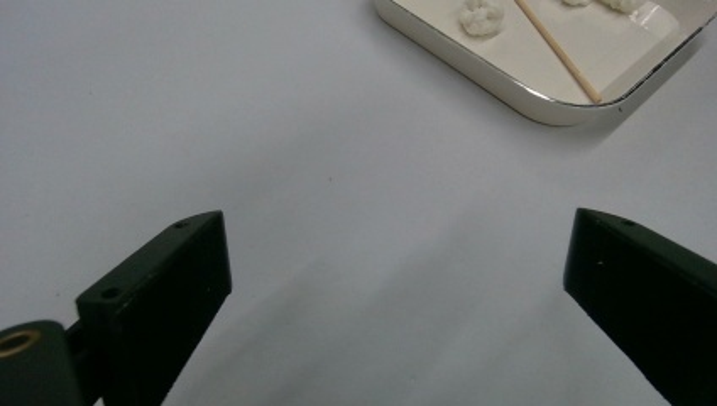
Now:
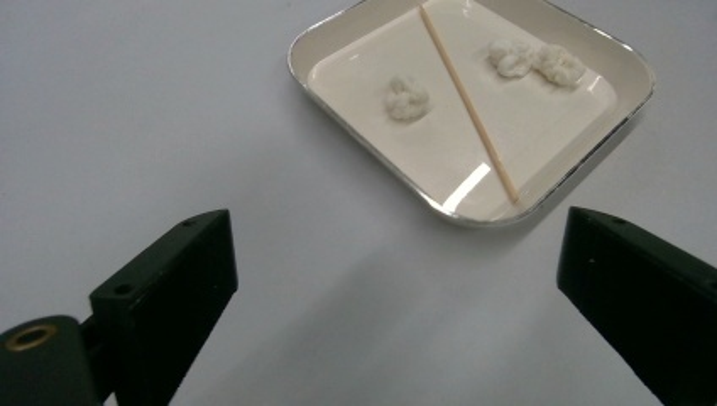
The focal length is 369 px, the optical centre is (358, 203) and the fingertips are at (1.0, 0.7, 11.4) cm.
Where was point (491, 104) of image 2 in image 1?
[560, 27]
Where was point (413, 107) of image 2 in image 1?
[489, 22]
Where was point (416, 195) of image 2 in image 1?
[504, 93]
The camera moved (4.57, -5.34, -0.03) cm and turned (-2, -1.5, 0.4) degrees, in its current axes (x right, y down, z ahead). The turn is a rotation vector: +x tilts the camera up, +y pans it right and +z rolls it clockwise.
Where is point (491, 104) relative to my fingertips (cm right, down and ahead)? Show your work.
Match in image 1: (560, 27)
Lens distortion: small
With the camera's turn undone = (560, 27) rotated by (2, 1.5, -0.4) degrees = (575, 7)
Disparity in y = 7 − 104 = -97 px
Pixels from centre = 7 − 203 = -196 px
Depth = (focal length × move down − pixels from centre × move ahead) / disparity = (369 × (-5.34) − (-196) × (-0.03)) / (-97) = (-1970.46 − 5.88) / (-97) = -1976.34 / (-97) = 20.4 cm
Right of the camera = (x − centre x) × depth / focal length = (491 − 358) × 20.4 / 369 = 7.4 cm
Down from the camera = (y − centre y) × depth / focal length = (104 − 203) × 20.4 / 369 = -5.5 cm
From the fingertips = (right, down, depth) − fingertips = (7.4, -5.5, 20.4) − (1.0, 0.7, 11.4) = (6.4, -6.2, 9.0) cm
Between the fingers? no
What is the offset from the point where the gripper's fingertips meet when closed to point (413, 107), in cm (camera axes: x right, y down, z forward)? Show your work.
Match in image 1: (489, 22)
Lens distortion: small
With the camera's turn undone = (489, 22) rotated by (2, 1.5, -0.4) degrees = (501, 3)
Disparity in y = 3 − 107 = -104 px
Pixels from centre = 3 − 203 = -200 px
Depth = (focal length × move down − pixels from centre × move ahead) / disparity = (369 × (-5.34) − (-200) × (-0.03)) / (-104) = (-1970.46 − 6) / (-104) = -1976.46 / (-104) = 19.0 cm
Right of the camera = (x − centre x) × depth / focal length = (413 − 358) × 19.0 / 369 = 2.8 cm
Down from the camera = (y − centre y) × depth / focal length = (107 − 203) × 19.0 / 369 = -4.9 cm
From the fingertips = (right, down, depth) − fingertips = (2.8, -4.9, 19.0) − (1.0, 0.7, 11.4) = (1.8, -5.6, 7.6) cm
Between the fingers? no
